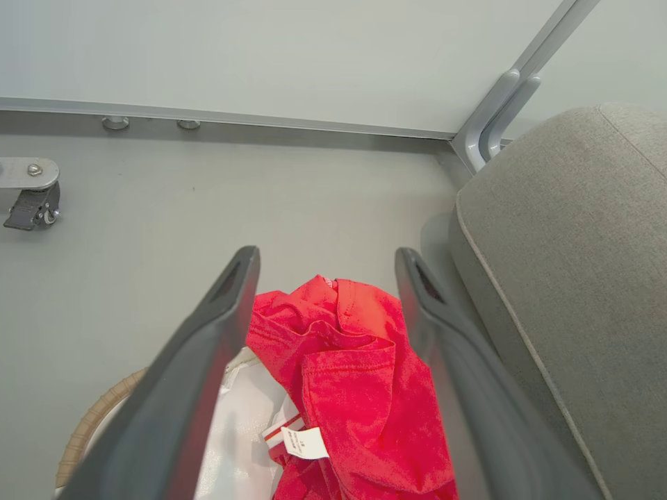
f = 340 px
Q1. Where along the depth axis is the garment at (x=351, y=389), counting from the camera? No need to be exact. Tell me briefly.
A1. It's about 28 cm away.

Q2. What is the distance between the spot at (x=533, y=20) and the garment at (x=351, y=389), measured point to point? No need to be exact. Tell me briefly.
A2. roughly 65 cm

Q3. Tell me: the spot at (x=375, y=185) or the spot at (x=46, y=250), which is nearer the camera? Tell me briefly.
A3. I'd say the spot at (x=46, y=250).

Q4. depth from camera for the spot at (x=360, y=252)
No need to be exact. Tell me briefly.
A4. Roughly 57 cm.

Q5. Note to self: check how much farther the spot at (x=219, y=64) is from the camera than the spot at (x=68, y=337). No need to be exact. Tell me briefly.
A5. My estimate is 9 cm.

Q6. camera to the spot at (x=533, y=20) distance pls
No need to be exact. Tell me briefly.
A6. Approximately 55 cm.

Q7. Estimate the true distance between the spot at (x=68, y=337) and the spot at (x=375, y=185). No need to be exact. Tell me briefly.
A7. roughly 54 cm

